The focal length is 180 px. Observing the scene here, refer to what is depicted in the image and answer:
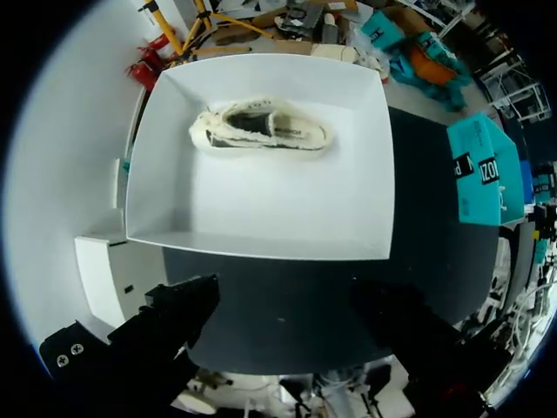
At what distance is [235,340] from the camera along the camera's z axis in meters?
0.347

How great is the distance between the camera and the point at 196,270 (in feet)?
1.125

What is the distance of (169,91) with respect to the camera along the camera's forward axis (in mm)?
227

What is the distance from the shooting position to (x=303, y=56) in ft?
0.646

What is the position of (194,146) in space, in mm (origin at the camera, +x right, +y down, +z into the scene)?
(-188, -142, 337)

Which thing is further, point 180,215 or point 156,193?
point 180,215

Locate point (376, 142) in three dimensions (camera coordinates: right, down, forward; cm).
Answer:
(14.5, -11.2, 24.7)

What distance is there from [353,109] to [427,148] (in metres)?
0.231

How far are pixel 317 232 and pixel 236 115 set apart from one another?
0.260 meters

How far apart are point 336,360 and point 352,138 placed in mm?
534

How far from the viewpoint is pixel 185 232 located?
32.6 centimetres

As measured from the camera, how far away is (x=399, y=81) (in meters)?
1.063

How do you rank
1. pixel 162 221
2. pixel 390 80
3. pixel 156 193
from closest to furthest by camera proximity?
pixel 156 193
pixel 162 221
pixel 390 80

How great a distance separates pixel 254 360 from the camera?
1.144ft

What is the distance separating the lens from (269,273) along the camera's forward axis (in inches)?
13.60

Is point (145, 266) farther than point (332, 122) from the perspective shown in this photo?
Yes

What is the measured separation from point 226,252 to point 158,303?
144mm

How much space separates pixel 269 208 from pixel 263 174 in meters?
0.065

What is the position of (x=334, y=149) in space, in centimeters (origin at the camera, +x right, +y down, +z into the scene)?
(10.1, -12.9, 34.1)

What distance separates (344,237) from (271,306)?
203 millimetres

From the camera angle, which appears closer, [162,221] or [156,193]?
[156,193]

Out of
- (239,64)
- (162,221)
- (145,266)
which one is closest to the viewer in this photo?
(239,64)

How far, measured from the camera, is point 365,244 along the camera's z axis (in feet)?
0.924
